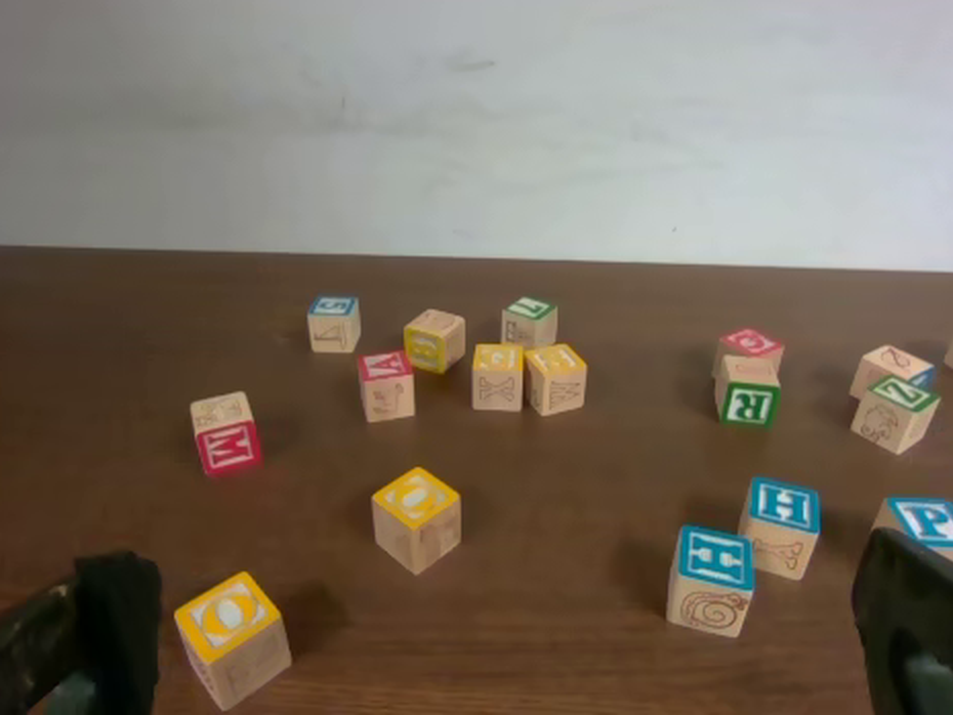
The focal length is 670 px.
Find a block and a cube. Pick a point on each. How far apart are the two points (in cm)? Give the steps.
Block: pixel (228, 621), depth ≈ 24.9 cm
Cube: pixel (712, 574), depth ≈ 27.0 cm
Offset across the image ≈ 18.9 cm
Depth offset = 27.0 - 24.9 = 2.1 cm
Total distance = √(offset across the image² + depth offset²) = √(18.9² + 2.1²) = 19.0 cm
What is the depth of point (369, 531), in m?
0.33
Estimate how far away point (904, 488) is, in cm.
36.1
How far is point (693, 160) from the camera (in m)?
0.57
